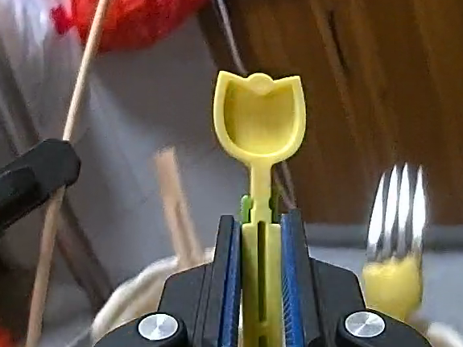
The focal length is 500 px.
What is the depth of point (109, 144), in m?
1.015
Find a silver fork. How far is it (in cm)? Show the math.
Location: (398, 215)
Edges: (370, 211), (426, 214)
Apparent size = sqrt((426 - 370)^2 + (214 - 211)^2) = 56 px
Physical size: about 2.4 cm
Distance = focal length * physical size / apparent size = 500 * 2.4 / 56 = 21.4 cm
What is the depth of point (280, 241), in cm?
11.0
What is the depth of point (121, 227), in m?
1.011
